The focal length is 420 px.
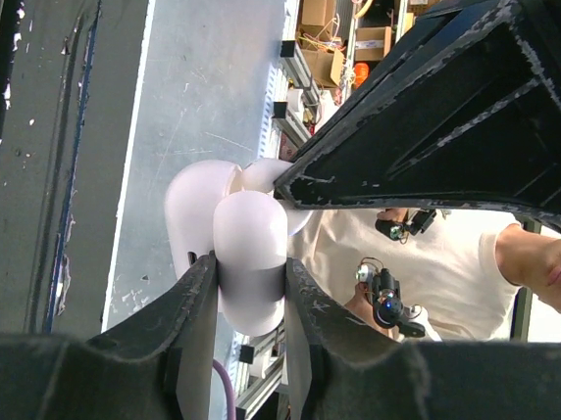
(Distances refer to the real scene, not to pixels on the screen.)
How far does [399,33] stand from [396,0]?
0.29 metres

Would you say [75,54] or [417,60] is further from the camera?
[75,54]

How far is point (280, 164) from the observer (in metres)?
0.14

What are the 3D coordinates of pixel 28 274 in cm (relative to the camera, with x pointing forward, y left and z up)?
(27.2, 16.9, -4.4)

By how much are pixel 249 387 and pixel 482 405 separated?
0.83 metres

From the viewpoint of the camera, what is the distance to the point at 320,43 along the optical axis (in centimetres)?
341.2

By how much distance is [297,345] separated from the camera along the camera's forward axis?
0.10 meters

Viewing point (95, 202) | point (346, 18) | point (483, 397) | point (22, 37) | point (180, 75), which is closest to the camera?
point (483, 397)

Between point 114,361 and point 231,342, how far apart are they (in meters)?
0.67

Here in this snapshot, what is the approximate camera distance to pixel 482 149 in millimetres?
141

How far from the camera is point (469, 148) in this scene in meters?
0.14

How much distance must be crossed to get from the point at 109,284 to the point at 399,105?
0.30 meters

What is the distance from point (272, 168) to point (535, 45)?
0.270 feet

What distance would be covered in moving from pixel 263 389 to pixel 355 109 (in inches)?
30.99

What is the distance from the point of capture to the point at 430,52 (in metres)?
0.12

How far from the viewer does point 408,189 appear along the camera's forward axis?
0.14 m

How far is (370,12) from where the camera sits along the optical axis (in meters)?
3.80

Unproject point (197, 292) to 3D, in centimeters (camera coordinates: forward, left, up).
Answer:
(10.4, 2.1, -2.1)

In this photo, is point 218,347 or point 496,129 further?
point 218,347

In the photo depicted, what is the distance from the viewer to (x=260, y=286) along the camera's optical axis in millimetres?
135

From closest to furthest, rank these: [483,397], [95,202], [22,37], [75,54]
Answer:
[483,397] → [22,37] → [75,54] → [95,202]

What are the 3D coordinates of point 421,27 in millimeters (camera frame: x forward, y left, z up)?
(149, -49, 63)

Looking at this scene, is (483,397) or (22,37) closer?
(483,397)
